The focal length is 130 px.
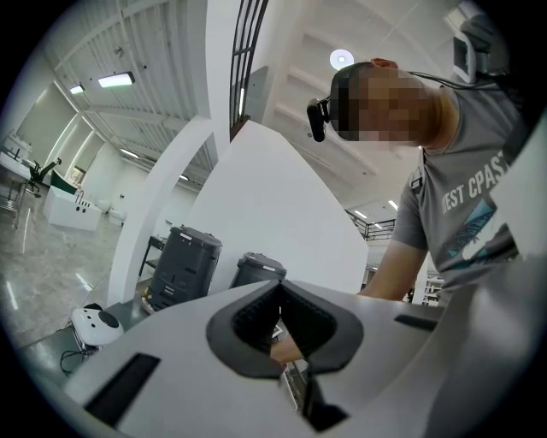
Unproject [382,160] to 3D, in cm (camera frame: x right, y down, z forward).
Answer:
(450.9, -247.9, 424.2)

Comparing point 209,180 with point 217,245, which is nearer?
point 217,245

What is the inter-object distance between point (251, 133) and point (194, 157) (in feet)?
5.110

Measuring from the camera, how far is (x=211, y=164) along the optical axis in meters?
2.320

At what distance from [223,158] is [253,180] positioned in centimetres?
70.3

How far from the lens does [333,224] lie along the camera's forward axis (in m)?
2.621

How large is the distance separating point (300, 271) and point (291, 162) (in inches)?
85.72

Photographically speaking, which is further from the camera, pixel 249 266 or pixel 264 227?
pixel 264 227

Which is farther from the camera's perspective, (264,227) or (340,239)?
(340,239)

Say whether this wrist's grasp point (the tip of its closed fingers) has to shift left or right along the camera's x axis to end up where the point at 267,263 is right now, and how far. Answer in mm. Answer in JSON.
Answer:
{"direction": "left", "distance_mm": 88}

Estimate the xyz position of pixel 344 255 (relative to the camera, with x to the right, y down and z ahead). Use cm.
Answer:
(152.6, 79.8, 258.6)

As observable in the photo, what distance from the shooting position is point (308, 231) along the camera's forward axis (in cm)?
240.4

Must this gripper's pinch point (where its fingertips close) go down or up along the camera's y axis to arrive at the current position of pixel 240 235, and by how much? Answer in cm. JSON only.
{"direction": "down", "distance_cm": 21.3}

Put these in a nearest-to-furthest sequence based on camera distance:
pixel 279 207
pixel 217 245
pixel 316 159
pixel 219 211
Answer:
1. pixel 217 245
2. pixel 219 211
3. pixel 279 207
4. pixel 316 159

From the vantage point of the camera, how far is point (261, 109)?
3241 mm

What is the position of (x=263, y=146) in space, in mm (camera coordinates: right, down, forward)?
(-241, -1490, 2443)

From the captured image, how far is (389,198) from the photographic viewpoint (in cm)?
544.9

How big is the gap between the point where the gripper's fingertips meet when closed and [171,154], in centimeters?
165.5

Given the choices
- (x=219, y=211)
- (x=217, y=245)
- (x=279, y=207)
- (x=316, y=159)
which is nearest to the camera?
(x=217, y=245)

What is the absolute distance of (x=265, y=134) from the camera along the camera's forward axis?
251.5 cm

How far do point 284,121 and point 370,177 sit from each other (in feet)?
15.705

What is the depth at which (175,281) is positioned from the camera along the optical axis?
1.002 metres

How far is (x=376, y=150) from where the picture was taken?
405.1 centimetres

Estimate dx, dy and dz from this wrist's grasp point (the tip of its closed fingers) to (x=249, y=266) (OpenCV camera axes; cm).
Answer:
(-28.6, 44.9, 119.8)

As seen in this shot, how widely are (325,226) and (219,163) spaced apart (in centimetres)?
237.4

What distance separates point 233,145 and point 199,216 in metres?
1.524

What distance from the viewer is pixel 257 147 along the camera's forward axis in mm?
2399
